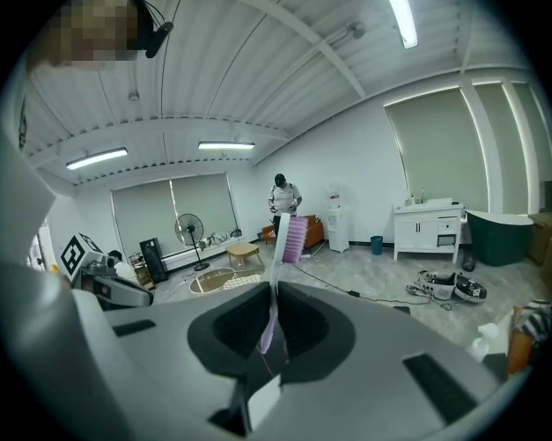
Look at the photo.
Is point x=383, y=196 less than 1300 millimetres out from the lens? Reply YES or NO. NO
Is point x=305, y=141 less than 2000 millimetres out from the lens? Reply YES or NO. NO
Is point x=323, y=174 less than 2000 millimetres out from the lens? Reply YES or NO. NO
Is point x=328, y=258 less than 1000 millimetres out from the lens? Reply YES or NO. NO
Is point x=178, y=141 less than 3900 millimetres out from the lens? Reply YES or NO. YES
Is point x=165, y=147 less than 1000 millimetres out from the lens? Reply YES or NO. NO
